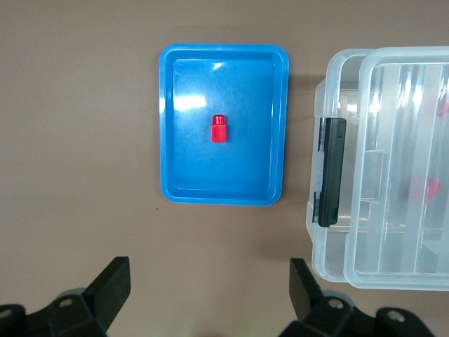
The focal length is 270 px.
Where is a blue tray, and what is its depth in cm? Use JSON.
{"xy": [237, 82], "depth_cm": 58.1}
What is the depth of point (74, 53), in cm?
58.2
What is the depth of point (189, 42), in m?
0.57
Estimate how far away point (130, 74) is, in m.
0.59
